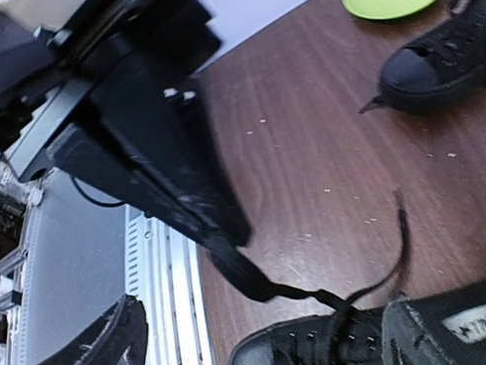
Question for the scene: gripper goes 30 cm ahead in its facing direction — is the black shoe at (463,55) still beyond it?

no

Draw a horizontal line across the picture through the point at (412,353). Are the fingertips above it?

yes

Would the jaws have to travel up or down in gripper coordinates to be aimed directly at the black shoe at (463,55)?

up

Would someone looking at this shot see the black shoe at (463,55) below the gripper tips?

no

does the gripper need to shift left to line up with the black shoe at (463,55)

no

